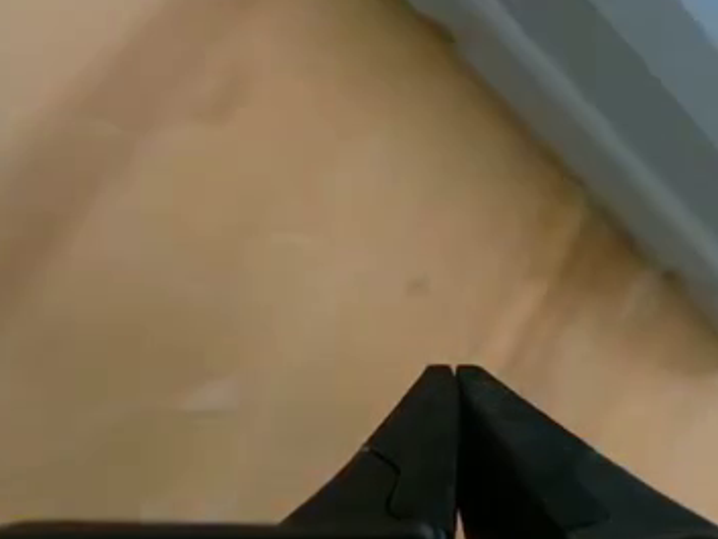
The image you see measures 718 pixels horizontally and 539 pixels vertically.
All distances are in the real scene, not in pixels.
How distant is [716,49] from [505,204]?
0.054 m

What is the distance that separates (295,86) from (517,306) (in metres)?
0.072

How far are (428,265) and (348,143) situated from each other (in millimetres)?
33

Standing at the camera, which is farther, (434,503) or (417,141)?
(417,141)

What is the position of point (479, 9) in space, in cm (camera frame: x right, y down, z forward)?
(2.4, -5.3, 13.4)

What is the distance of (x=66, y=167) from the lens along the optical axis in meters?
0.123

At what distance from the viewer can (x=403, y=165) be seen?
0.492 feet

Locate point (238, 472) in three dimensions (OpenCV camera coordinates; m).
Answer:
(-0.024, 0.040, 0.130)

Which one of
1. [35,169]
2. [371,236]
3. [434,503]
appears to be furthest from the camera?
[371,236]

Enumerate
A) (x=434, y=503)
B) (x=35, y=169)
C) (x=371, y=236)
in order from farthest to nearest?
(x=371, y=236), (x=35, y=169), (x=434, y=503)

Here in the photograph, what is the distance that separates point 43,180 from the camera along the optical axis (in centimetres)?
12.1

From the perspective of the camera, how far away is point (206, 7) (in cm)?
13.6

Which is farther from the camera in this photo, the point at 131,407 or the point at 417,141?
the point at 417,141

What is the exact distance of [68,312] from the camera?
0.121 m

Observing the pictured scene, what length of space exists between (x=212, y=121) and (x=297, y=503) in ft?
0.262

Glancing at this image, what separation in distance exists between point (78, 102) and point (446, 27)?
0.079 m

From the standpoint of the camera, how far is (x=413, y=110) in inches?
5.95

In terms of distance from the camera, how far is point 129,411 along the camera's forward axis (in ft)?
0.404

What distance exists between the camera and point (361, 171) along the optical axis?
0.480 ft

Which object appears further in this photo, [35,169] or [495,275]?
[495,275]

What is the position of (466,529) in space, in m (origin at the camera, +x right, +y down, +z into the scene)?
(0.015, 0.035, 0.088)

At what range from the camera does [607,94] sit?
0.135m
